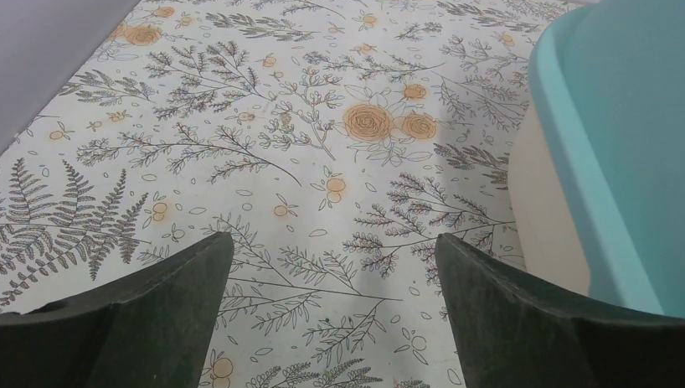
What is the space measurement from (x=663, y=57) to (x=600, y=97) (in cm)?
2.5

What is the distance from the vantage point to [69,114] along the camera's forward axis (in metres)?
0.27

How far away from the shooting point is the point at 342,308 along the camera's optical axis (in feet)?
0.68

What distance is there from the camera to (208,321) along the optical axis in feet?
0.41

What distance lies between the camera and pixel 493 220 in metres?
0.25

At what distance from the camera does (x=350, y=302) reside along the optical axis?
20.9 centimetres

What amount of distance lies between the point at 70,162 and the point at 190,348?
21.0cm

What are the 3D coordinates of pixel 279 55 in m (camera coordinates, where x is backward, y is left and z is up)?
(-0.323, 0.057, 0.124)

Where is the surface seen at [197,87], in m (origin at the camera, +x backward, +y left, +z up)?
(-0.294, 0.120, 0.087)

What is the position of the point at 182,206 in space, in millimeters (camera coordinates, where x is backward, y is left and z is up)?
(-234, 105, -8)

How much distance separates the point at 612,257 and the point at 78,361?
15.8 cm

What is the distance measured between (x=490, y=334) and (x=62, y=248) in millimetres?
238

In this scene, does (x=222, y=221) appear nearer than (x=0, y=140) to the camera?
Yes

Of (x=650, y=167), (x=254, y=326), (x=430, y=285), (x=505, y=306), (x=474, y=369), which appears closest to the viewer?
(x=505, y=306)

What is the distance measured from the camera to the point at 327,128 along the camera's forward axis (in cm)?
28.0

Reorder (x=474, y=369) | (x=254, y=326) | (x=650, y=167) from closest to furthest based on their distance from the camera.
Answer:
1. (x=474, y=369)
2. (x=650, y=167)
3. (x=254, y=326)

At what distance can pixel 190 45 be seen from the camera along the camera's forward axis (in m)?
0.32

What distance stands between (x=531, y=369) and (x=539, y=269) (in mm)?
140

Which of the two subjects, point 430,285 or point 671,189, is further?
point 430,285

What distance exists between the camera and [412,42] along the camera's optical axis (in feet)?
1.15

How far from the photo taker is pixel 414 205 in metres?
0.25

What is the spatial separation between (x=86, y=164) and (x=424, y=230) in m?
0.24

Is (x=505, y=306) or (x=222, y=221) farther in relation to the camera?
(x=222, y=221)
